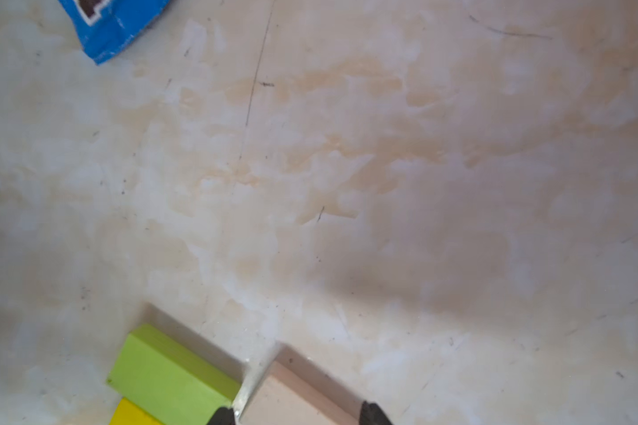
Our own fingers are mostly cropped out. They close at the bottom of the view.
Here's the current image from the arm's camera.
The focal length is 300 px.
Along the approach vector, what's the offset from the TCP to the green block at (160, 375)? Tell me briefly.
1.7in from the fingertips.
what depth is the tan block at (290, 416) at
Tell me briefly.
Depth: 5.6in.
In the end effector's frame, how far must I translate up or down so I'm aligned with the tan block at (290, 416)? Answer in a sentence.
Move the gripper 1.7in down.
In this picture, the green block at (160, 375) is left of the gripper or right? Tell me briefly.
Left!
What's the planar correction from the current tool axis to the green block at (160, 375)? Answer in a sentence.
It's 2.7in left and 1.1in down.
